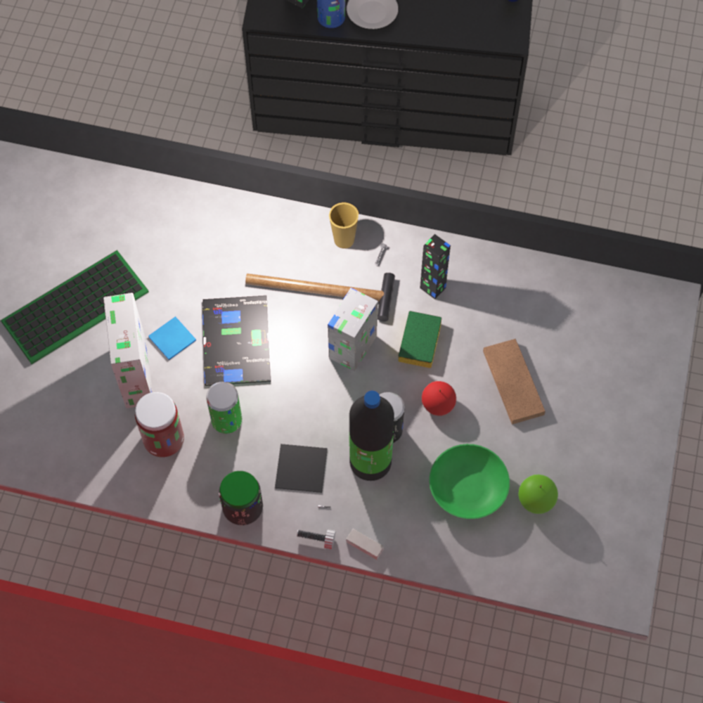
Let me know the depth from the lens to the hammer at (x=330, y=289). Estimated at 3.08 metres.
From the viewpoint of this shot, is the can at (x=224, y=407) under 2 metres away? No.
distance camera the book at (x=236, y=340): I'd say 3.03 metres.
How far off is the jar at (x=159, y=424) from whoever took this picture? The jar at (x=159, y=424) sits about 2.79 metres away.
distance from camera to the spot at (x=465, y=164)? The depth is 4.34 metres.
